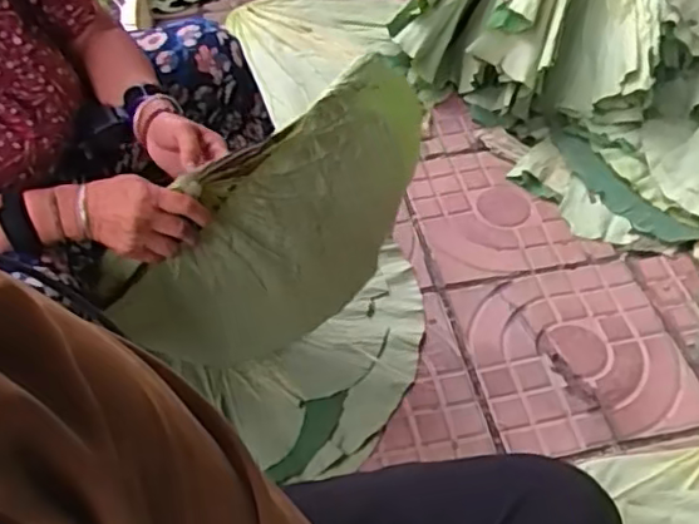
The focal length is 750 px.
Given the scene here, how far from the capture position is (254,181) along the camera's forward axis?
839mm

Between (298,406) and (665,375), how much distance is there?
527 mm

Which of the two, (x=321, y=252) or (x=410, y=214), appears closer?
(x=321, y=252)

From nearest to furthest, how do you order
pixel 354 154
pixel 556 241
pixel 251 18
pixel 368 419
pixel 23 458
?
pixel 23 458 → pixel 354 154 → pixel 368 419 → pixel 556 241 → pixel 251 18

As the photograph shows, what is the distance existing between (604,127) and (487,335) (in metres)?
0.515

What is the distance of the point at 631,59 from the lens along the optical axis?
136.0 centimetres

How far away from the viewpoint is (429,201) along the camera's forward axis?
1.334 meters

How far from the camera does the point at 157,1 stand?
185.0 cm

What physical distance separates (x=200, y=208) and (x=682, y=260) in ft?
2.684

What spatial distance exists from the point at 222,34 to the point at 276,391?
0.511 meters

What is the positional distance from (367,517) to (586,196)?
0.917 m

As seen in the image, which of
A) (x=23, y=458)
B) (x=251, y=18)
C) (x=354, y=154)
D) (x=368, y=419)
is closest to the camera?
(x=23, y=458)

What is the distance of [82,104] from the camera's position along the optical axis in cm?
98.4

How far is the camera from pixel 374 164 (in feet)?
3.002

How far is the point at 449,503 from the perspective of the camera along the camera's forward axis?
0.534 meters

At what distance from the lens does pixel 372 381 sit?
106.5 cm

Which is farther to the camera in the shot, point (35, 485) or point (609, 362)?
point (609, 362)

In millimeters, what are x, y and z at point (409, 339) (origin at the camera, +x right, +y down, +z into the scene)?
(90, 116, 1122)

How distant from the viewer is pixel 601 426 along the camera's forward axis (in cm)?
102.4

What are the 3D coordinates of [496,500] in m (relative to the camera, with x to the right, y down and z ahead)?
(0.103, 0.168, 0.525)

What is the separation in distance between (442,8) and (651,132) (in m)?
0.456

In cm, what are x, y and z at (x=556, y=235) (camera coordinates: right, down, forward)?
(35.2, -4.6, 127.4)
